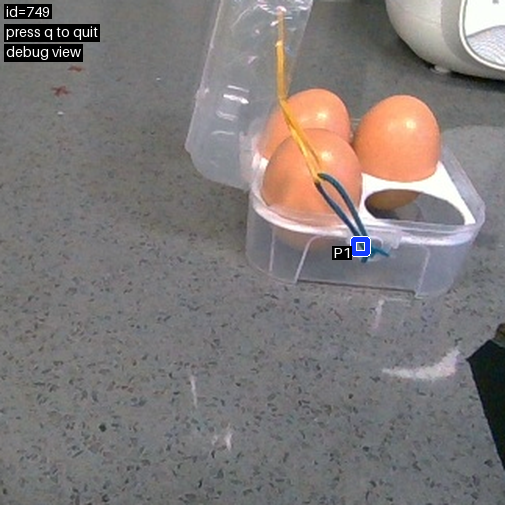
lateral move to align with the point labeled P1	Right: 6.6 centimeters.
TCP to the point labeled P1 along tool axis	12.4 centimeters.
